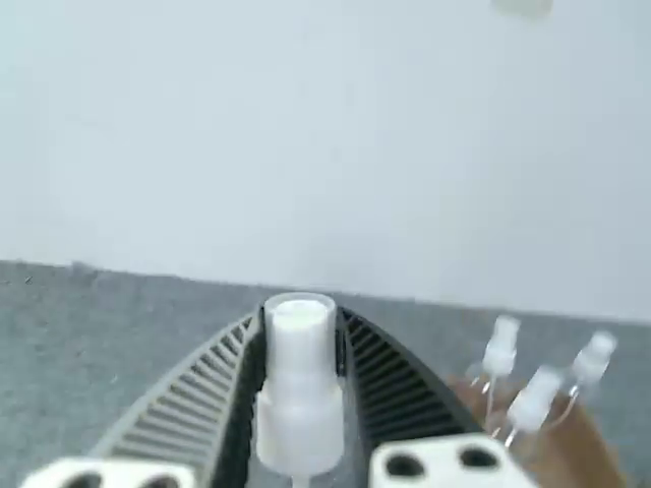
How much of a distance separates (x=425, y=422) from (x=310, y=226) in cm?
54.5

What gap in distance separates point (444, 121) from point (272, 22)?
0.221 meters

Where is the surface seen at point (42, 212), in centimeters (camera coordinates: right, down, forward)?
(-38.1, -4.6, 62.2)

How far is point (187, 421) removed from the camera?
0.273 feet

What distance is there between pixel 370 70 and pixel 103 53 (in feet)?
0.958

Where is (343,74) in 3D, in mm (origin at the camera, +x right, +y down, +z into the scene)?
(21, -189, 506)

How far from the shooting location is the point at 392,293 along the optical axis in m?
0.679

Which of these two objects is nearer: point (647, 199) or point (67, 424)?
point (67, 424)

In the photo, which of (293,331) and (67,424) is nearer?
(293,331)

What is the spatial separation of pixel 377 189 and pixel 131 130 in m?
0.309

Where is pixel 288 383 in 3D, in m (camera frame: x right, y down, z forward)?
(-0.010, 0.037, 0.123)

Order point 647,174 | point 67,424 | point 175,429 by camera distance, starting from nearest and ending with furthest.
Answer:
point 175,429
point 67,424
point 647,174

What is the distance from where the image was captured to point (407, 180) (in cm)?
58.5

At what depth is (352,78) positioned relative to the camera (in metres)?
0.509

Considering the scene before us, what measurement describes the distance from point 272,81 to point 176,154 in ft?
0.497

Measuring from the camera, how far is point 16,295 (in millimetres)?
504

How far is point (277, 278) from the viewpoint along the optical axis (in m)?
0.672

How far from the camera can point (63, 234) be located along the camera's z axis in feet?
2.093

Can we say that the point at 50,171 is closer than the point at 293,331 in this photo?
No

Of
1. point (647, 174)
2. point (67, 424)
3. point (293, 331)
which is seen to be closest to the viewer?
point (293, 331)

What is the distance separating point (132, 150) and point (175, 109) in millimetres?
83

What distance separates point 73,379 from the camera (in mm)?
435

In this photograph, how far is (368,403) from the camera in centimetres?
8.9
